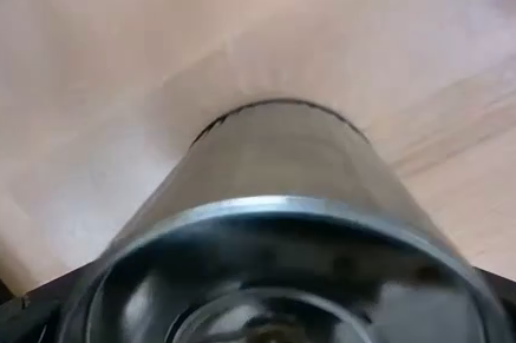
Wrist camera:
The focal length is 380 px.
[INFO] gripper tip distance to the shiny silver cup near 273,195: 5.8 centimetres
